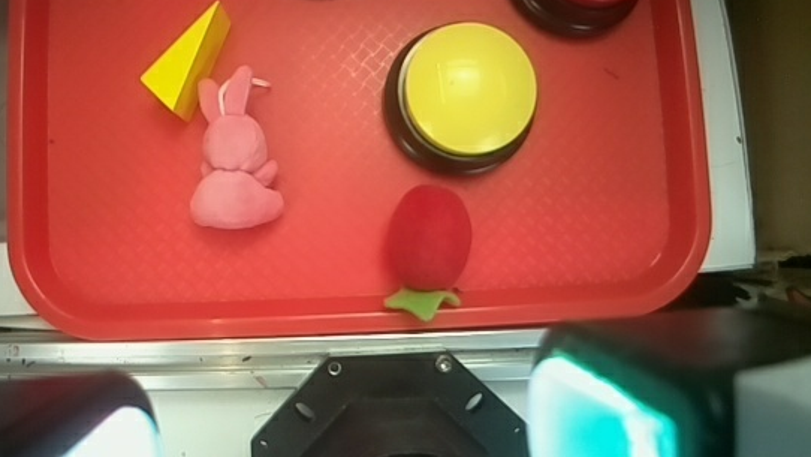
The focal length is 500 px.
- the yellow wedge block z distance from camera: 26.0 cm
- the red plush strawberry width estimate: 4.2 cm
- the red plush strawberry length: 6.7 cm
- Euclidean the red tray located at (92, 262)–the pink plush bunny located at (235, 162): 11.0 cm
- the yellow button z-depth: 25.8 cm
